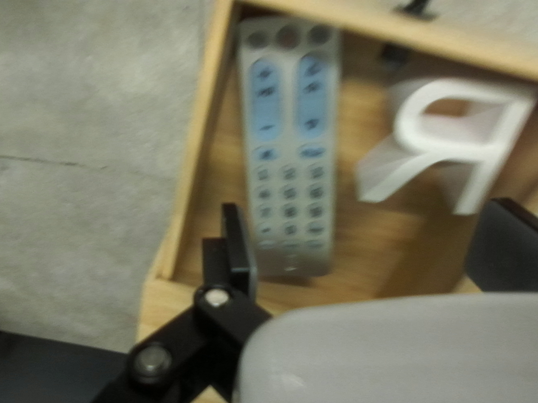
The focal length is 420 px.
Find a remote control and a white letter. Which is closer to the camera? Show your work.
Remote control: pixel (290, 154), depth ≈ 23.0 cm
White letter: pixel (499, 150), depth ≈ 18.9 cm
Compare the depths: 18.9 < 23.0
Closer to the camera: white letter
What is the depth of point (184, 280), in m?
0.270
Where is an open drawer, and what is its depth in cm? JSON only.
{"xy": [195, 154], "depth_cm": 19.9}
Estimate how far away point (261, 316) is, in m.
0.097
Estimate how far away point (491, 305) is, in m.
0.081
